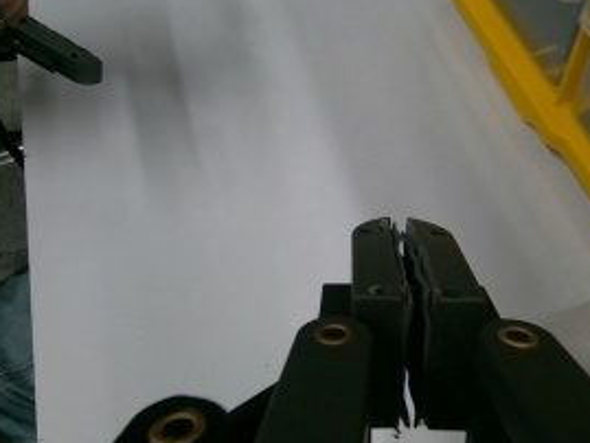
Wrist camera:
Of the surface at (505,183) and the surface at (457,389), which has the smaller depth?
Answer: the surface at (457,389)
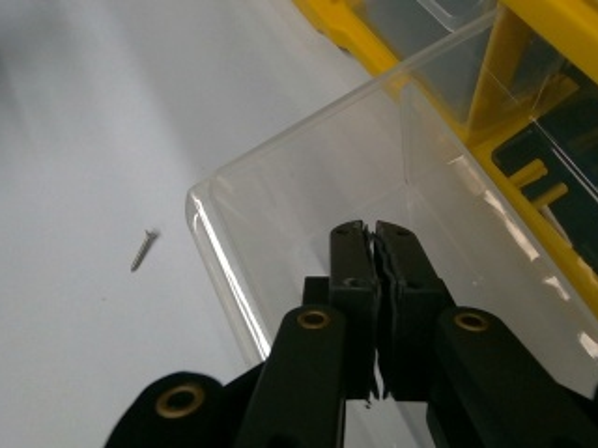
Of the surface at (570,101) and the surface at (311,45), which has the smaller depth?
Answer: the surface at (570,101)
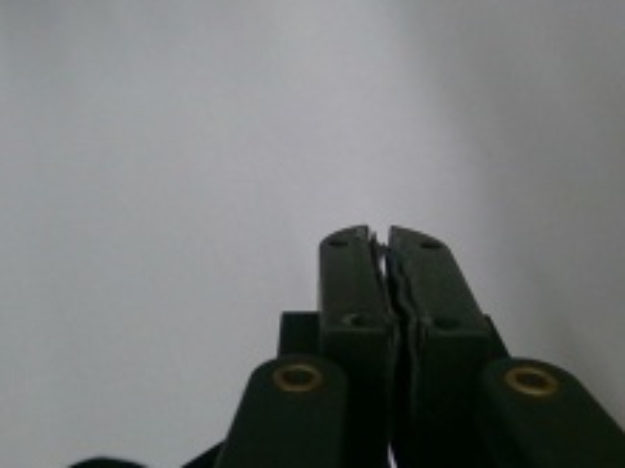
Of the surface at (195,412) and the surface at (201,121), which has the smaller depth?
Answer: the surface at (195,412)
